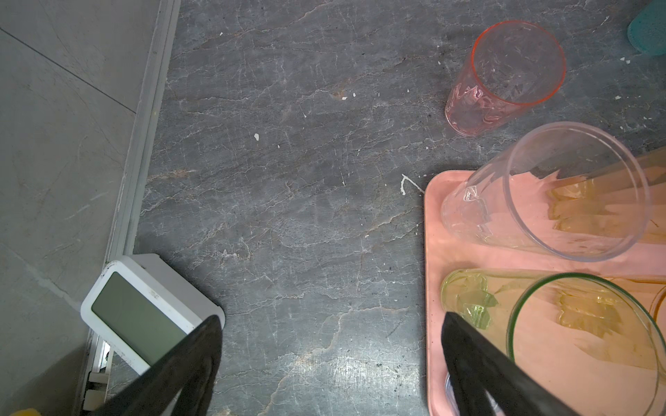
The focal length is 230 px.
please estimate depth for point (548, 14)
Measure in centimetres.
That's 32.6 centimetres.
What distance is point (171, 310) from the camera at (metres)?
It's roughly 0.239 metres from the lens.
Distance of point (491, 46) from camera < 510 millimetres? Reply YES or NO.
YES
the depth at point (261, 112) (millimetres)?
326 millimetres from the camera.
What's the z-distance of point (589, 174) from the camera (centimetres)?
16.8 centimetres or so.
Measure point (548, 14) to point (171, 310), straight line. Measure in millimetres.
589 millimetres
